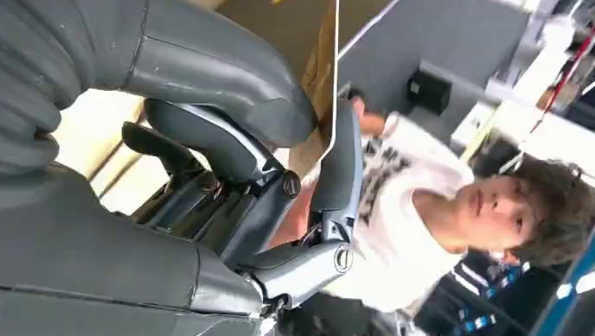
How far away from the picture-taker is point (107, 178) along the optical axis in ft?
1.582

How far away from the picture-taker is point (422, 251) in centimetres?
83.9

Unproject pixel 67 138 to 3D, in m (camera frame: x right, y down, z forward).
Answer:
(-0.248, -0.032, 0.418)

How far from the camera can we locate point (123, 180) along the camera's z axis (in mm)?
502

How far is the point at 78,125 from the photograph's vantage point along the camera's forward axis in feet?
1.373

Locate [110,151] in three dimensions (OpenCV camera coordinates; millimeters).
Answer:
(-225, -20, 464)

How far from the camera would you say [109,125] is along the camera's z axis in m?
0.444

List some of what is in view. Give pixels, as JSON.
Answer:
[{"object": "card", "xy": [325, 80]}]

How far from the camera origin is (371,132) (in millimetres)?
1051

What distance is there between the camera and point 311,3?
347 millimetres

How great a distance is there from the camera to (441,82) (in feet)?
8.917
